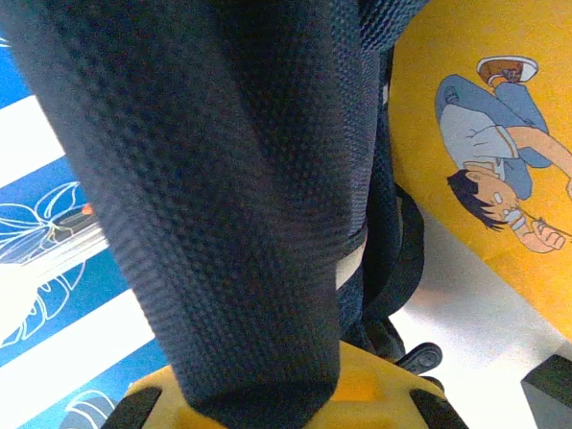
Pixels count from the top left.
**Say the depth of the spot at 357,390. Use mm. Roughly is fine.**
About 72 mm.

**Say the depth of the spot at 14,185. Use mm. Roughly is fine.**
About 499 mm.

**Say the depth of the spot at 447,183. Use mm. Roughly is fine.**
About 207 mm.

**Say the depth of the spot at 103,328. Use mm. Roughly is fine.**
About 712 mm.

